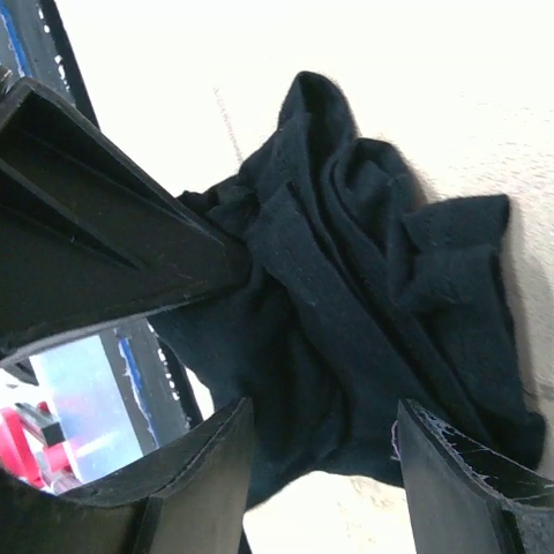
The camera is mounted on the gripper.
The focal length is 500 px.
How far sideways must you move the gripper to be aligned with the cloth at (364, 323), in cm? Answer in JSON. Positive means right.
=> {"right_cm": 1.1}
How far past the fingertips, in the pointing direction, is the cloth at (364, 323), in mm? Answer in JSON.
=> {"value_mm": 11}
